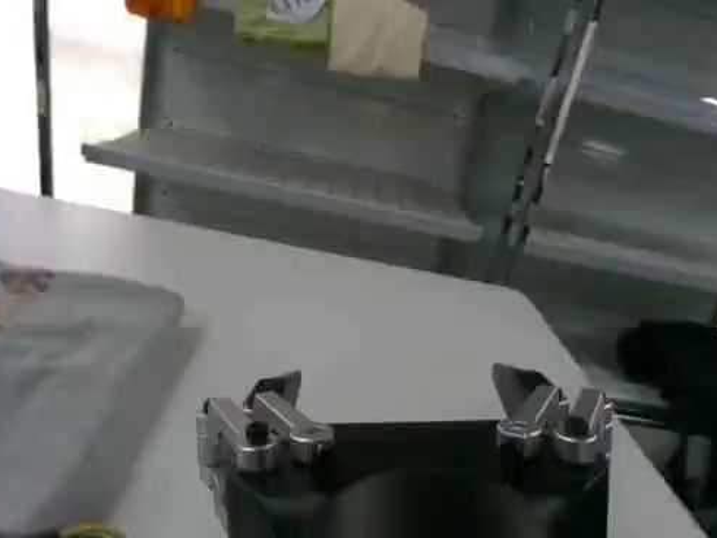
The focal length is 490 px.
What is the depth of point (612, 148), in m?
1.460
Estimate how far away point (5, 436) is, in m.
0.207
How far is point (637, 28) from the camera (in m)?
1.341
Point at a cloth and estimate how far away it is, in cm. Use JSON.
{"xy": [378, 27], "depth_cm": 97.9}
